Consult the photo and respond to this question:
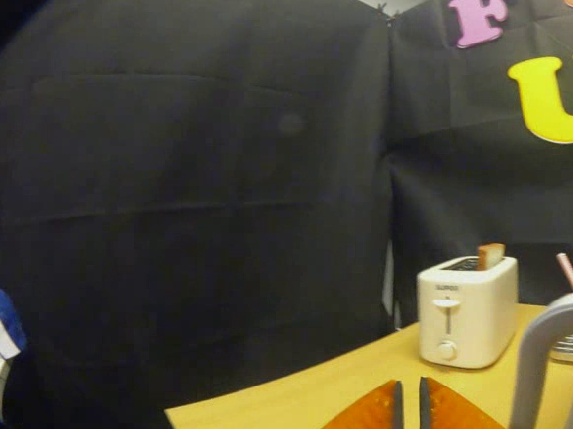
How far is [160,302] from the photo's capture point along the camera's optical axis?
69.0cm

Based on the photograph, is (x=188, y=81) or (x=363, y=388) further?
(x=188, y=81)

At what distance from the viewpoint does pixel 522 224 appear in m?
0.614

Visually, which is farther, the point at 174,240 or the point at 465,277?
the point at 174,240

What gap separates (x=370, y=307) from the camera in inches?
35.35

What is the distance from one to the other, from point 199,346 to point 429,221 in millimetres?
732

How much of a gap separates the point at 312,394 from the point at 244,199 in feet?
1.779

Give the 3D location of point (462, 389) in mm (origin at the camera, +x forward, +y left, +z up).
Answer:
(302, -201, -253)

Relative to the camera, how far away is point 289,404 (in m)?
0.354

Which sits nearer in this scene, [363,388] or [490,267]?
[363,388]

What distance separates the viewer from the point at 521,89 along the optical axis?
0.617 m

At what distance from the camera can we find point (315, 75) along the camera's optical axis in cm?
91.6

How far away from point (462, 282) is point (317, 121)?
2.268ft

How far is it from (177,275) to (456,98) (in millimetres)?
905

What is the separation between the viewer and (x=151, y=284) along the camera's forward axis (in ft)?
2.266

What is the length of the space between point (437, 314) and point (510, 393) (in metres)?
0.163

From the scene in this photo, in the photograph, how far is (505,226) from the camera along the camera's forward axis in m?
0.655

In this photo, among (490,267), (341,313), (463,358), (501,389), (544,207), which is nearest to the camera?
(501,389)

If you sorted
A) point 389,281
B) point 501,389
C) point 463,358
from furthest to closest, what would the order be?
point 389,281 > point 463,358 > point 501,389

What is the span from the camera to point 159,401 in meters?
0.635

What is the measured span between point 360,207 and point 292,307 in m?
0.383

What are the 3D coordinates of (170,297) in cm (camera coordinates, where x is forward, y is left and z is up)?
(70.1, 28.2, -19.8)

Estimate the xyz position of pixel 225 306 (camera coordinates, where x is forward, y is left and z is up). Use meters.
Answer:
(0.743, 0.159, -0.240)
